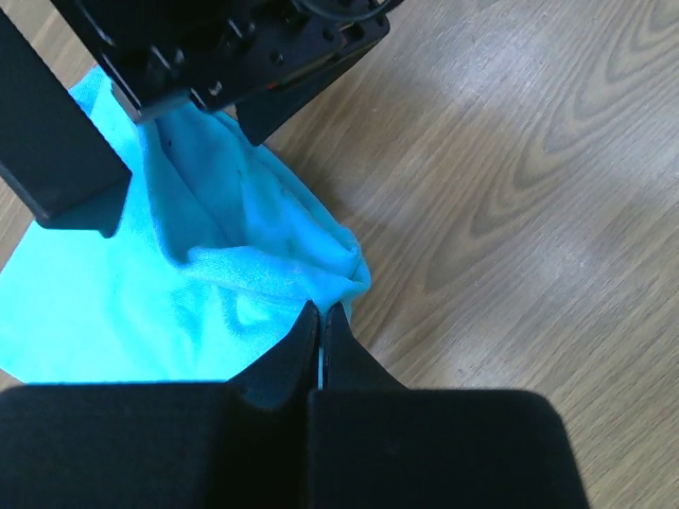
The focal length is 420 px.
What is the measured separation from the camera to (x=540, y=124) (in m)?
0.193

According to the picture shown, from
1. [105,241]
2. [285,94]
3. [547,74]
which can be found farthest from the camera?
[105,241]

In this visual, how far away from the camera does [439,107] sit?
20.1 cm

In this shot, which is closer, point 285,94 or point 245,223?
point 285,94

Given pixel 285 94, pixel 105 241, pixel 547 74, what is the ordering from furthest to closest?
pixel 105 241 → pixel 547 74 → pixel 285 94

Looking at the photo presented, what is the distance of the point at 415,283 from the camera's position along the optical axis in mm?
209

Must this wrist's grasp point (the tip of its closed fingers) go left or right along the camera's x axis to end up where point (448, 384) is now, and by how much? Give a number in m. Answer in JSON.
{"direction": "right", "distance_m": 0.060}

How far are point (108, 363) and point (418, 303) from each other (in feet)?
0.552

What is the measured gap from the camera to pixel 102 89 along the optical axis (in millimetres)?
212

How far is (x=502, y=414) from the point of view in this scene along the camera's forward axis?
3.2 centimetres

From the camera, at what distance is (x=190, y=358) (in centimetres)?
20.9

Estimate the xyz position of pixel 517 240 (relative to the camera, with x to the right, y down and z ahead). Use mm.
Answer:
(84, -9, 198)

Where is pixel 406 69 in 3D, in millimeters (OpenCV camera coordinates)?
(32, -93, 203)

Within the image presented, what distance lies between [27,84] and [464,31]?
0.180 metres

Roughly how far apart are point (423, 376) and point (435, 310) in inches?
1.38

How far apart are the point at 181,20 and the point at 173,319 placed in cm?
15.6

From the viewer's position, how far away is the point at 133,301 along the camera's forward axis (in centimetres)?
21.6

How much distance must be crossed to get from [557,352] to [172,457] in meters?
0.206

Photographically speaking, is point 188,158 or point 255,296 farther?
point 188,158

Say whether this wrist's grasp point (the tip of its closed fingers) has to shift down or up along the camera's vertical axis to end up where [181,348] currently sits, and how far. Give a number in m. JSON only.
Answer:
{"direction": "down", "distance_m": 0.026}

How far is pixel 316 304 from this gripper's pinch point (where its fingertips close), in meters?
0.005

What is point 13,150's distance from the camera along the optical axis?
89mm

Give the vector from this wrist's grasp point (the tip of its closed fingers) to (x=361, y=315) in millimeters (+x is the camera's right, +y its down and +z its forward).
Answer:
(16, 10, 66)

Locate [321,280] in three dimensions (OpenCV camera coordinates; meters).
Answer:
(-0.008, 0.008, 0.159)

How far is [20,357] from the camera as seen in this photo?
0.236 metres

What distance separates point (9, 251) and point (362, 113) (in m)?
0.235
